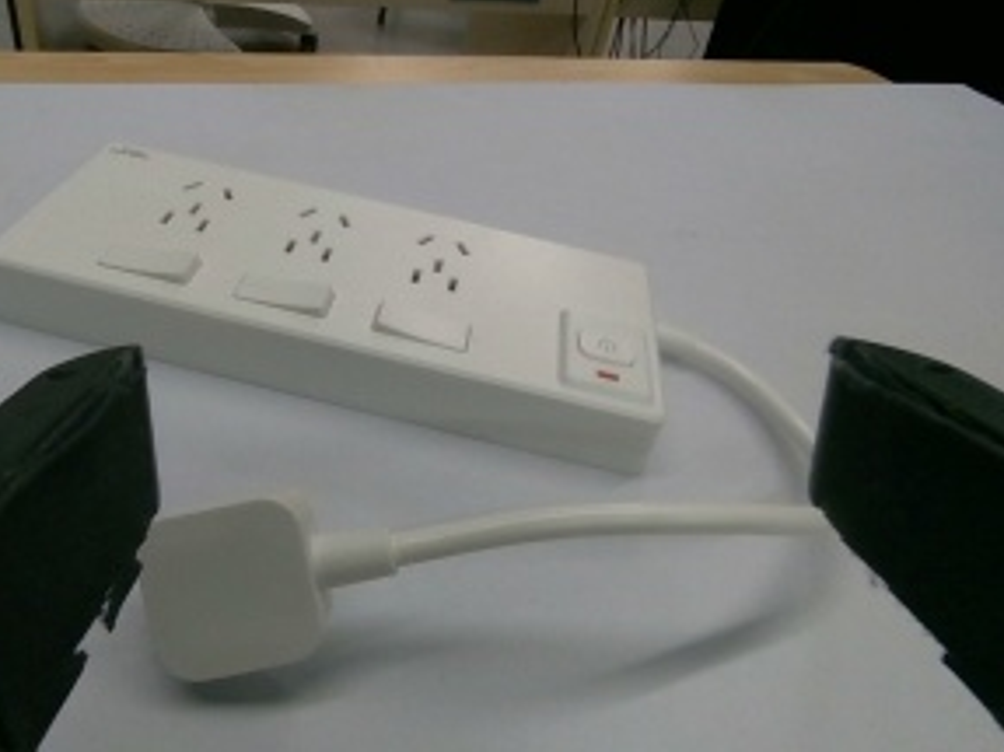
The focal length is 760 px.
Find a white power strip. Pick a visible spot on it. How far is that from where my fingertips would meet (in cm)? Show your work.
Where the fingertips would meet: at (467, 383), depth ≈ 11.4 cm
White power strip: at (449, 323), depth ≈ 24.0 cm
Ahead = object depth - fingertip depth = 24.0 - 11.4 = 12.6 cm
Right of the fingertips ≈ 0.5 cm
Down from the fingertips ≈ -1.0 cm
Distance = √(ahead² + right² + down²) = √(12.6² + 0.5² + (-1.0)²) = 12.6 cm
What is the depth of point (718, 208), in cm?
38.8
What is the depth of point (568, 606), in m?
0.197
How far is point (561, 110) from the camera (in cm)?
45.3
